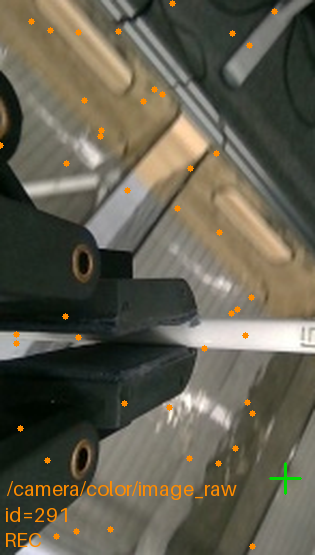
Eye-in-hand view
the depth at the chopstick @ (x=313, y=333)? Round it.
9 centimeters
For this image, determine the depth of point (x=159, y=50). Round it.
126 centimeters
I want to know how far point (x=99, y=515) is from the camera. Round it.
32 centimeters
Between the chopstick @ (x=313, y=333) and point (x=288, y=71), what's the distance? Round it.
161 centimeters
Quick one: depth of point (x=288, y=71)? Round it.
150 centimeters
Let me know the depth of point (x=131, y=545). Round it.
33 centimeters
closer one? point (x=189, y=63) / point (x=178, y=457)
point (x=178, y=457)
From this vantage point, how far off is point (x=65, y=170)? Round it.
35 centimeters
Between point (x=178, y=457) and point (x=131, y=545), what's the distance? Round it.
7 centimeters
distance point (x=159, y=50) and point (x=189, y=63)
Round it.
10 centimeters
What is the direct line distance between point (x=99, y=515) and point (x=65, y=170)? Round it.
25 centimeters
